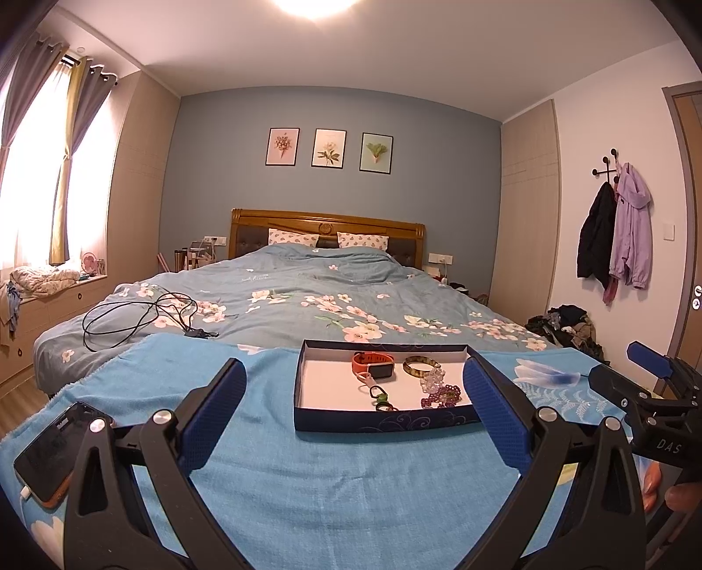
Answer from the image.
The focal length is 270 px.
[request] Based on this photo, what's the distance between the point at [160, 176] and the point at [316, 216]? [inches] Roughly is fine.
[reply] Straight line: 70 inches.
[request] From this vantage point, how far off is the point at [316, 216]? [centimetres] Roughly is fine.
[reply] Looks like 236 centimetres.
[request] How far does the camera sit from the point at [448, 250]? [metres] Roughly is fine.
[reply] Estimated at 2.56 metres.
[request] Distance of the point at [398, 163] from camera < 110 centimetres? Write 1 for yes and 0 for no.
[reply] 0
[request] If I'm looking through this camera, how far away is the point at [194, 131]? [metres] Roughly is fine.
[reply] I'd say 2.15 metres.
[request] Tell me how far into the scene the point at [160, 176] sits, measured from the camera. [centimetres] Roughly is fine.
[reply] Close to 213 centimetres.
